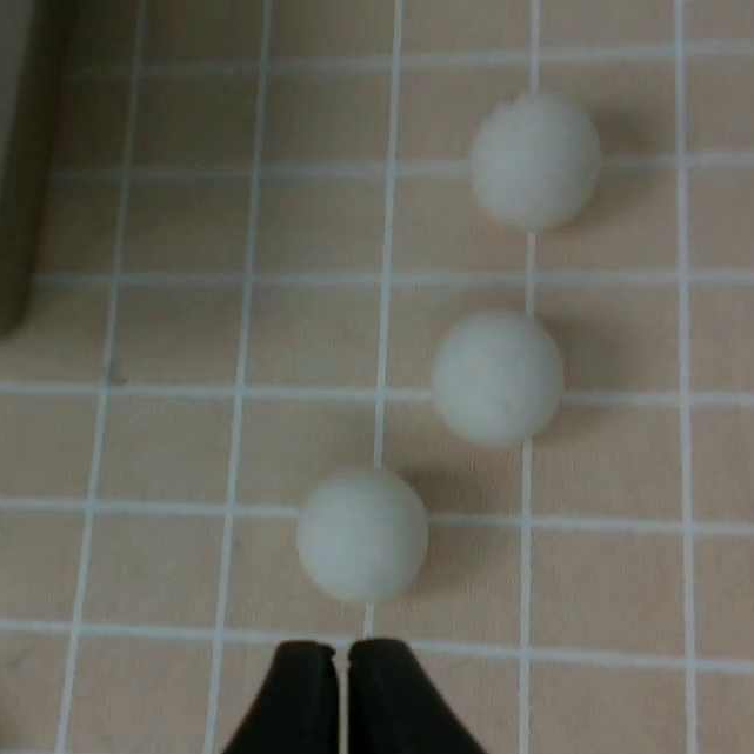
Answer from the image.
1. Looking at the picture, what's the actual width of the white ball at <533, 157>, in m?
approximately 0.040 metres
